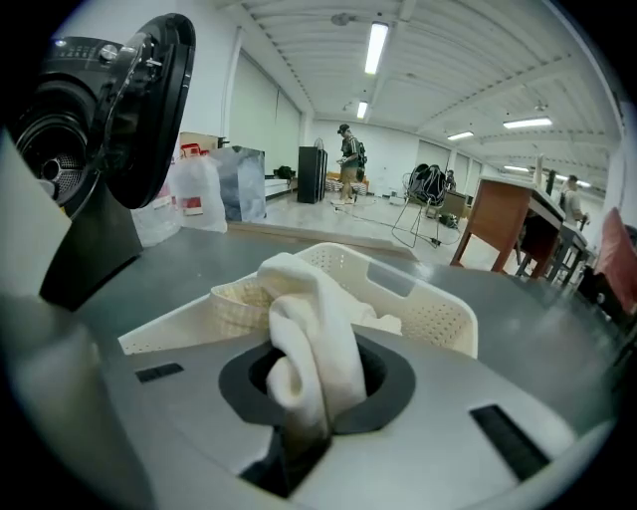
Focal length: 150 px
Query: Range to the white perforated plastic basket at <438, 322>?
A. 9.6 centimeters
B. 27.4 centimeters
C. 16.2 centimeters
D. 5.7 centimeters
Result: C
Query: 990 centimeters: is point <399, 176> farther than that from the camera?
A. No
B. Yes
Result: A
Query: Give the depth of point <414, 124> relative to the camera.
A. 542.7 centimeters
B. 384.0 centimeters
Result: B
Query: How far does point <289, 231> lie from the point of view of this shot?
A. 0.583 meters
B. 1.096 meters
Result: B
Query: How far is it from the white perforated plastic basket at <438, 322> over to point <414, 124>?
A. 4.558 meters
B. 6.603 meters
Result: B
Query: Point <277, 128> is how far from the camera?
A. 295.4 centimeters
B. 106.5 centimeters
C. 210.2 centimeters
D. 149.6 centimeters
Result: A
